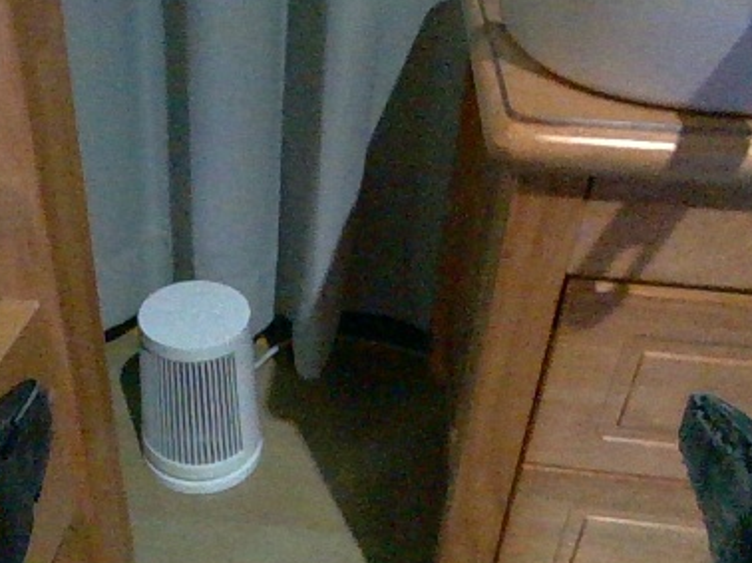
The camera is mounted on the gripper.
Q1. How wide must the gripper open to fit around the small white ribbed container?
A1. roughly 11.1 cm

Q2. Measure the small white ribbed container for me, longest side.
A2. I'd put the small white ribbed container at 21.9 cm.

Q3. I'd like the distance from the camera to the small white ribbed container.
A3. It's about 77.5 cm away.

